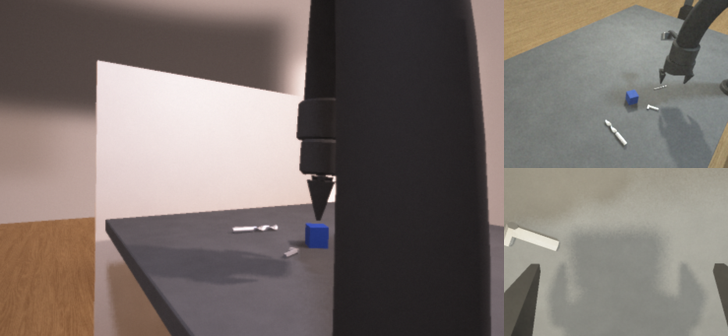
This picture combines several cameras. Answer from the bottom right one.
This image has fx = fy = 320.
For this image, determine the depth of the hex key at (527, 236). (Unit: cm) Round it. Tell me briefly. The depth of the hex key at (527, 236) is 22 centimeters.
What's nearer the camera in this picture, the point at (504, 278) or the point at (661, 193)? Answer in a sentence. Of the two, the point at (504, 278) and the point at (661, 193), the one nearest the camera is the point at (661, 193).
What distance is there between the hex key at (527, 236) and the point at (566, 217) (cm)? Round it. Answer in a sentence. Between the hex key at (527, 236) and the point at (566, 217), the distance is 3 centimeters.
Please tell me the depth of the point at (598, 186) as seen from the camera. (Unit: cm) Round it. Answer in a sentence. From the lens, the point at (598, 186) is about 20 centimeters away.
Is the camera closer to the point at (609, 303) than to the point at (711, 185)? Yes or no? No
